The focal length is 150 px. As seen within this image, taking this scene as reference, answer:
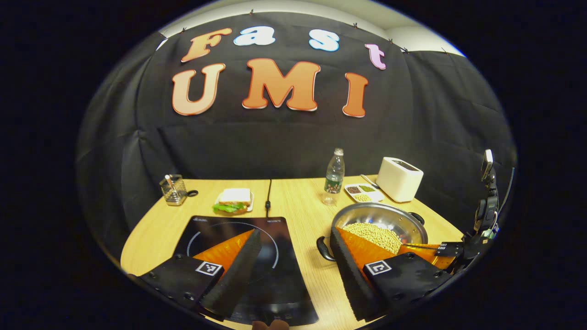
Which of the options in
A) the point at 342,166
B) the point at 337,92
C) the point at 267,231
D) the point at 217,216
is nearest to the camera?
the point at 267,231

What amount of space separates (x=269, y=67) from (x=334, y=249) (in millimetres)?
734

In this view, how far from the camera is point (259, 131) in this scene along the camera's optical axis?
0.632 metres

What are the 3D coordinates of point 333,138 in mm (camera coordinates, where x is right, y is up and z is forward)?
(203, 158, 707)

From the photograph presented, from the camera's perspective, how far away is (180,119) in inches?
21.22

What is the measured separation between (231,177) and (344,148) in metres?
0.610

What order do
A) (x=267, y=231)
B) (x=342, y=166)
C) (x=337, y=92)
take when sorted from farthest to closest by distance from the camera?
(x=337, y=92), (x=342, y=166), (x=267, y=231)

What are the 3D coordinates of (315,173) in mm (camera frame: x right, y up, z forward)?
(118, -43, 765)

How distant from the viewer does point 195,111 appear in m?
0.540

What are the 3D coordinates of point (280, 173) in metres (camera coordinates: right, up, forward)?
(-0.064, -0.041, 0.726)

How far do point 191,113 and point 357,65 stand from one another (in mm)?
914

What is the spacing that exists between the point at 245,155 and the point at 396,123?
0.923 m

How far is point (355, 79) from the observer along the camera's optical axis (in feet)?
1.956

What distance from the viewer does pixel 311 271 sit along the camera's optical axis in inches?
9.36

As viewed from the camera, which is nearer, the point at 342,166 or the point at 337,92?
the point at 342,166

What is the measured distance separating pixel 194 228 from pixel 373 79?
3.582 ft

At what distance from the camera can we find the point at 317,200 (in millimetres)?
560

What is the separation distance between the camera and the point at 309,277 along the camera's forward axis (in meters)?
0.220

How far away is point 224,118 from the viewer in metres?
0.583

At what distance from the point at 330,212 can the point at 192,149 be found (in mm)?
711

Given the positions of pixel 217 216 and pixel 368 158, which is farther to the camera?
pixel 368 158

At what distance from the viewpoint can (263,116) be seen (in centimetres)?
60.7

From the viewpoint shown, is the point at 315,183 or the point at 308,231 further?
the point at 315,183
